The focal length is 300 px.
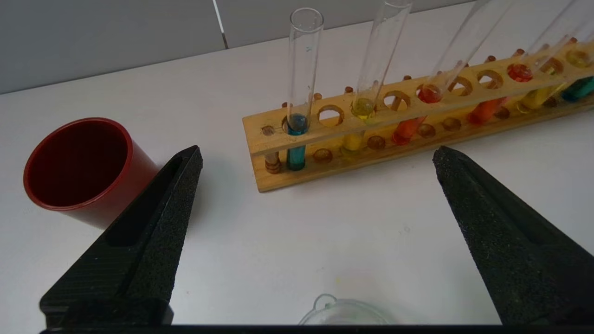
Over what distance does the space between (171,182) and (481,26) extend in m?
0.21

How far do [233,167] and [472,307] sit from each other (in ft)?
0.87

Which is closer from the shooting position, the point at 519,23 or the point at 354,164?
the point at 354,164

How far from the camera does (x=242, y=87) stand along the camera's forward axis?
383 mm

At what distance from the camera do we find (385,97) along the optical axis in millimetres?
268

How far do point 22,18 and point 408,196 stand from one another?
17.54 inches

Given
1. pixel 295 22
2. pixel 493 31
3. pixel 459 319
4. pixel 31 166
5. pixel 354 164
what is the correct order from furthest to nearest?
pixel 493 31, pixel 354 164, pixel 459 319, pixel 31 166, pixel 295 22

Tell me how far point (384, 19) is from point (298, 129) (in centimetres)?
10.3

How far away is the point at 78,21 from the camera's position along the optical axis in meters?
0.33

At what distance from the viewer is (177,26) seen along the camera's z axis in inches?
14.33

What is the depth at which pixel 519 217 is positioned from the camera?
0.272 ft

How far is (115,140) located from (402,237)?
0.931 feet

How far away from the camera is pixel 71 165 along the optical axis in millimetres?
265

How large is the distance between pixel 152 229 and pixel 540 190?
1.229ft

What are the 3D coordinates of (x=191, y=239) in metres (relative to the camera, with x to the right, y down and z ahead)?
(-0.102, 0.074, 0.295)

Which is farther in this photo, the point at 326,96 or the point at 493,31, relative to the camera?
the point at 493,31

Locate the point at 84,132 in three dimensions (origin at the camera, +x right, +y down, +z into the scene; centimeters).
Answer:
(-18.3, -2.8, 25.9)

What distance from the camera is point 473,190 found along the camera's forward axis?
3.81 inches

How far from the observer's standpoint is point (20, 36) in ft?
1.08

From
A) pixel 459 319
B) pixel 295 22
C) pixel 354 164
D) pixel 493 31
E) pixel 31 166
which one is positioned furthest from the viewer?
pixel 493 31

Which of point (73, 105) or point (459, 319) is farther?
point (73, 105)

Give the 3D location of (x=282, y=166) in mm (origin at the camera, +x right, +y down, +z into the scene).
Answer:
(-12, 2, 319)

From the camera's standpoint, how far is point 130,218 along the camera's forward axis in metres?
0.08
